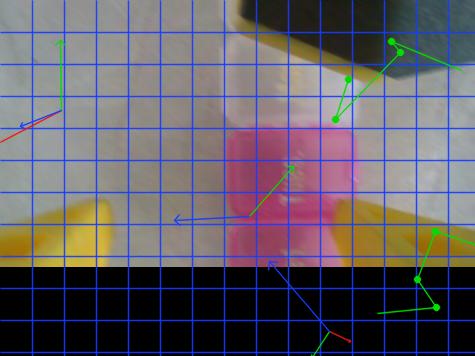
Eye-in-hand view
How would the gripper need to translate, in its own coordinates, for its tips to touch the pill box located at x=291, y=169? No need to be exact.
right by 21 millimetres; up by 12 millimetres; forward by 7 millimetres

